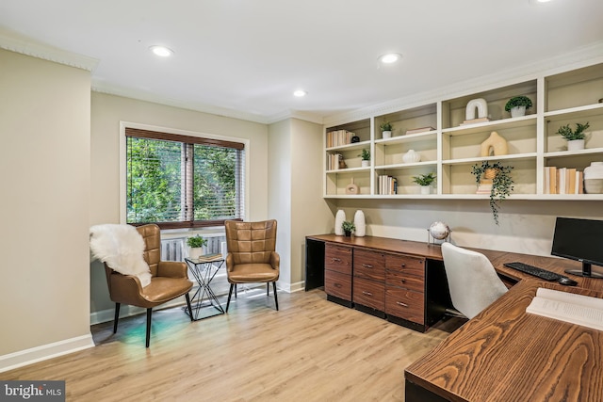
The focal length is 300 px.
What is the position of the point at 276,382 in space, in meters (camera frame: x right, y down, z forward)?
(-0.18, 1.29, 2.15)

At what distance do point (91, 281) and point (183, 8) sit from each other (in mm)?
2739

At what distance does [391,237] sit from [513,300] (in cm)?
242

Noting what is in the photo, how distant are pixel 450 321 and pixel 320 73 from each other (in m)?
2.83

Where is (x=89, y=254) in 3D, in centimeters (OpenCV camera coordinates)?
(-184, 46, 264)

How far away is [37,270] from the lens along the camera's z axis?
238cm

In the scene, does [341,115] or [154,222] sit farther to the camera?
[341,115]

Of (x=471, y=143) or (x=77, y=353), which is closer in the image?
(x=77, y=353)

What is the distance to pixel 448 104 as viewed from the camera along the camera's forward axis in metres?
3.33

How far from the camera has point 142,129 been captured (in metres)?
3.42

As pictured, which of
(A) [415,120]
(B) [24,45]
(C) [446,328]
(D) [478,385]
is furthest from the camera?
(A) [415,120]

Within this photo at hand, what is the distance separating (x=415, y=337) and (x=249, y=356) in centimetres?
153

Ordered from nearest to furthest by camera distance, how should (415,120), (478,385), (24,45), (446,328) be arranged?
1. (478,385)
2. (24,45)
3. (446,328)
4. (415,120)

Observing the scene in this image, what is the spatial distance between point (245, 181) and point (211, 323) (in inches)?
75.9

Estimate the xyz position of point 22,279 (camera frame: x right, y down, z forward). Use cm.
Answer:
(-213, 60, 232)

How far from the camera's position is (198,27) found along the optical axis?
2.10m

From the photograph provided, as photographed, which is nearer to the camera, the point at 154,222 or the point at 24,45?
the point at 24,45

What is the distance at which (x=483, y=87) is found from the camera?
9.58 feet

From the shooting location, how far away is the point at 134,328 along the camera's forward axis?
9.95ft

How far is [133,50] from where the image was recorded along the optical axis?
2426 mm

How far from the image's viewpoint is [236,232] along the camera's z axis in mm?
3830

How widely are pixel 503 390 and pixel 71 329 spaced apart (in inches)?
120

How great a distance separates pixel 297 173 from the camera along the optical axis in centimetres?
418
